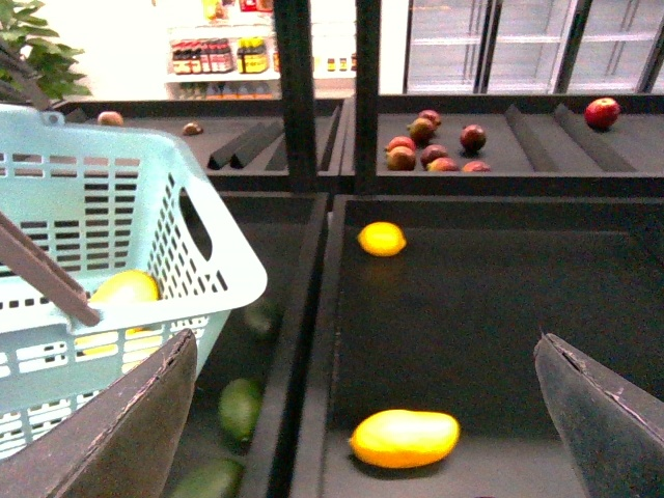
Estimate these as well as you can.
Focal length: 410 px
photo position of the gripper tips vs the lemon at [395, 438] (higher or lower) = higher
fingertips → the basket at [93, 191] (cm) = 44.9
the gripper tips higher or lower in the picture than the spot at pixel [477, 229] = lower
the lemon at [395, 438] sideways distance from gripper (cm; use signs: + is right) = 5.9
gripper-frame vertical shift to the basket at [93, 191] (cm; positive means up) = -9.6
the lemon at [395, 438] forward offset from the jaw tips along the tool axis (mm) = 207
